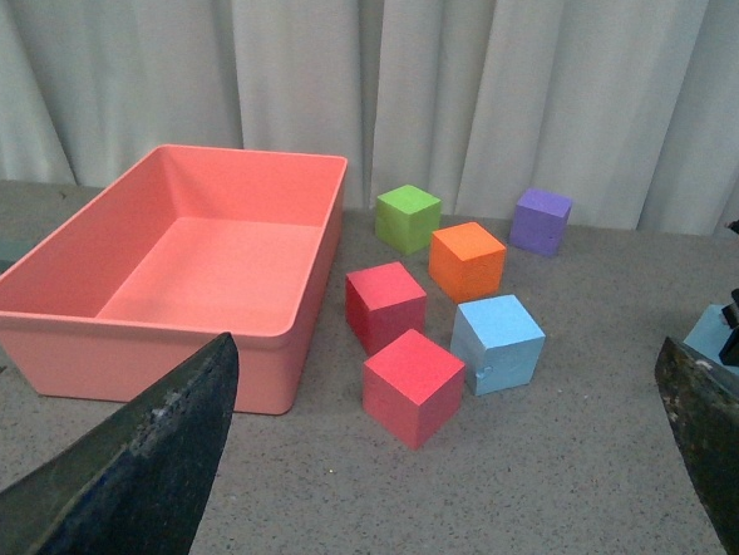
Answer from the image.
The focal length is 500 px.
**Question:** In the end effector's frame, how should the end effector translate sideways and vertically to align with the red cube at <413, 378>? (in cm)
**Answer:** Move 0.3 centimeters right and 20.4 centimeters down.

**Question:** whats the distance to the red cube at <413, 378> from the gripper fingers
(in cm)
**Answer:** It's 29.3 centimeters.

